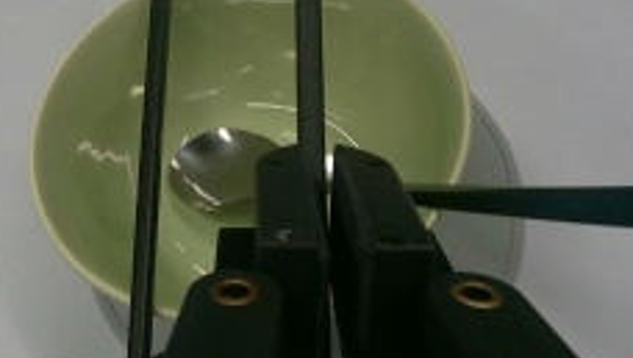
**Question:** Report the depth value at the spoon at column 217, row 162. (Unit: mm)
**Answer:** 214 millimetres

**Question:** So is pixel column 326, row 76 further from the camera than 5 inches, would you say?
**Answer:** yes

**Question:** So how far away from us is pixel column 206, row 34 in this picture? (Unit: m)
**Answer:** 0.208 metres

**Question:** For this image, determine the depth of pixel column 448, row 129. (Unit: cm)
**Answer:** 16.8 centimetres

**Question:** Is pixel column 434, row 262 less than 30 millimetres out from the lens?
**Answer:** no

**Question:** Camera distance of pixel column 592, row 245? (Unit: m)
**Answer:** 0.216 metres

